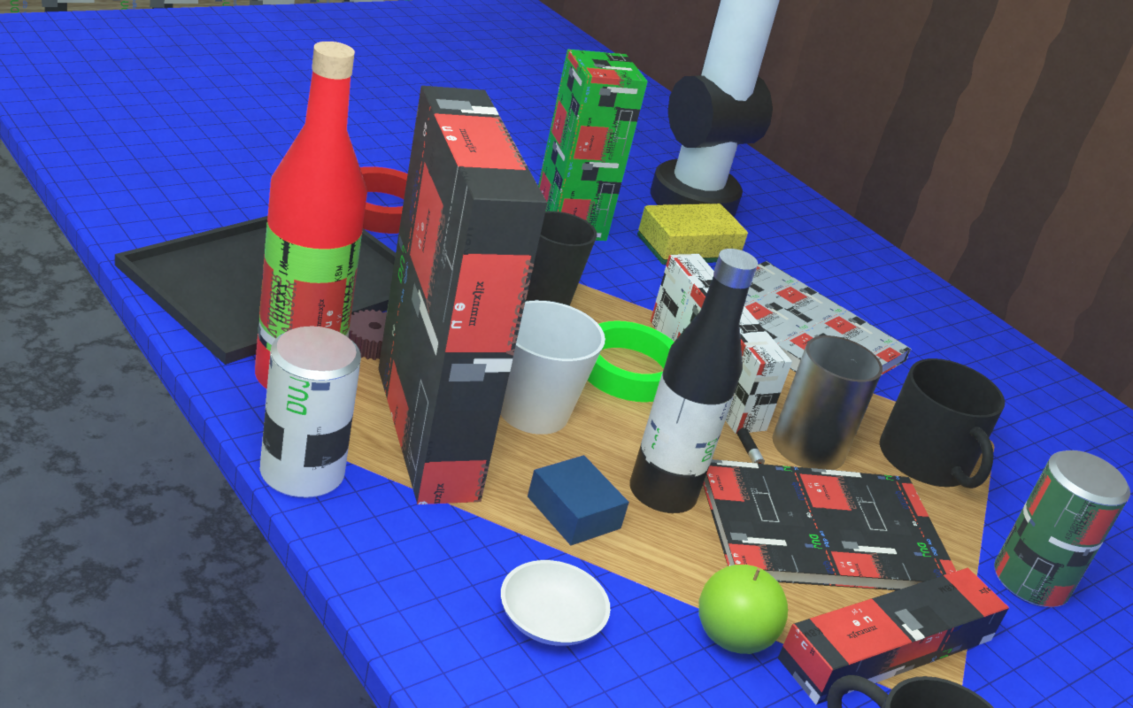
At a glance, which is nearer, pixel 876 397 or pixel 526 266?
pixel 526 266

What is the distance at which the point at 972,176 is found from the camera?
1.47m

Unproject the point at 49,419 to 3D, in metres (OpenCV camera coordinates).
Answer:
(-0.882, 0.112, 2.168)

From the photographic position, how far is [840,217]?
161.3 cm

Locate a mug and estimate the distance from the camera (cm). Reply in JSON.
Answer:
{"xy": [826, 402], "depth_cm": 111.3}

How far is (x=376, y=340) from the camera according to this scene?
3.756 ft

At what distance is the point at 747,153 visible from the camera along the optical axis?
1720 mm

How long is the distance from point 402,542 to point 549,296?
1.214 feet

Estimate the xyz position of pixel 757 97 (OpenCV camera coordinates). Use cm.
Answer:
(22.0, -29.6, 146.8)

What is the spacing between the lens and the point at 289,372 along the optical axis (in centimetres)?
91.8

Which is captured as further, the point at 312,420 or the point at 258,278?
the point at 258,278

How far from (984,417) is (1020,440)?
0.16 meters

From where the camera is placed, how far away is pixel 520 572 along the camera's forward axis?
94.1 cm

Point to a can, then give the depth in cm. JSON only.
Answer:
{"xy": [1061, 527], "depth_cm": 101.4}

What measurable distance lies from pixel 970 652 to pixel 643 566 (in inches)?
10.41

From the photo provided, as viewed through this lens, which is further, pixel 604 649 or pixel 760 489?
pixel 760 489

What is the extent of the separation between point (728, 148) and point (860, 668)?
737 mm

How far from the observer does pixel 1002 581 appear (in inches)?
42.06

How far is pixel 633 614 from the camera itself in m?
0.95
